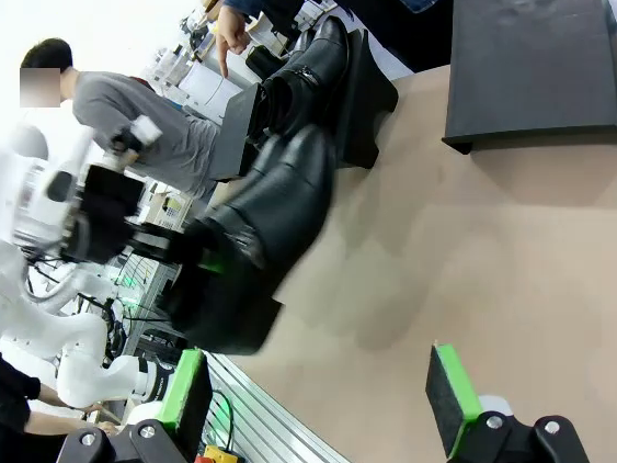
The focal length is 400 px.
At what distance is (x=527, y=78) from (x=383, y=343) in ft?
1.125

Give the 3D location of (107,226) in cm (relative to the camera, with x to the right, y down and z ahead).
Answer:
(-19.0, -0.6, 34.4)

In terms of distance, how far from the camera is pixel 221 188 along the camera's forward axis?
116.5 centimetres

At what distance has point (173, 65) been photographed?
114.91 inches

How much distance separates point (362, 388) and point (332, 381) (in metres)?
0.052

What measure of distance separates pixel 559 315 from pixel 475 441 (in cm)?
28.8

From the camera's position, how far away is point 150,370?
91.8 cm

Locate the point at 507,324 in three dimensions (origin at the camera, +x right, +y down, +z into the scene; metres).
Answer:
(0.193, 0.087, 0.342)

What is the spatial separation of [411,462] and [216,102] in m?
3.084

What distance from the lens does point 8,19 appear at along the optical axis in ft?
7.775

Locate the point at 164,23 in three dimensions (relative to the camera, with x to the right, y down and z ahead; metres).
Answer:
(-1.284, -1.890, 3.091)

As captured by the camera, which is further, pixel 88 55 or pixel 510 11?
pixel 88 55

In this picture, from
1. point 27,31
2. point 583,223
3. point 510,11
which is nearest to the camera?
point 583,223

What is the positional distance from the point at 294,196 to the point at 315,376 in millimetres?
254

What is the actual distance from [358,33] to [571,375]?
24.18 inches

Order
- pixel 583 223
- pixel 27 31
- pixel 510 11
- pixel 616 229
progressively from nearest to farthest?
pixel 616 229
pixel 583 223
pixel 510 11
pixel 27 31

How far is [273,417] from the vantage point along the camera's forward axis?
2.420ft

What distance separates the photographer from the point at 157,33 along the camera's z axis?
3.085 meters

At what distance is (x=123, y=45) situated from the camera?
117.03 inches

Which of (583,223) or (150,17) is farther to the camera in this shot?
(150,17)

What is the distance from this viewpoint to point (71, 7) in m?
2.645

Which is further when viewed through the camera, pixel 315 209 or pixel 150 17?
pixel 150 17

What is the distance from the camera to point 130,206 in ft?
1.192
